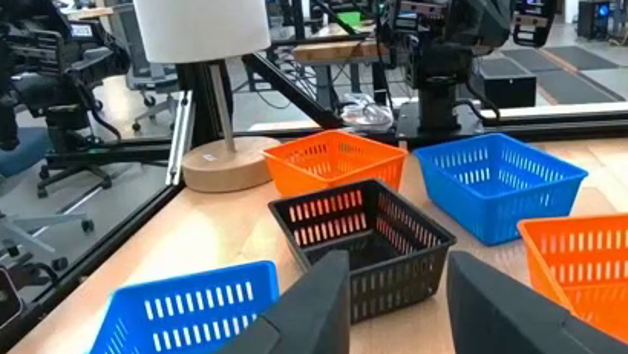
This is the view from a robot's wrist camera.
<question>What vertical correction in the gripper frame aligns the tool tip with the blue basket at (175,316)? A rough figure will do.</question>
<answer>0.15 metres down</answer>
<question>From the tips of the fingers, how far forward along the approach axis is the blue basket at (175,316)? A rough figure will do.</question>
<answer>0.20 metres</answer>
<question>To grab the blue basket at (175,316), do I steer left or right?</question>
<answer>left</answer>
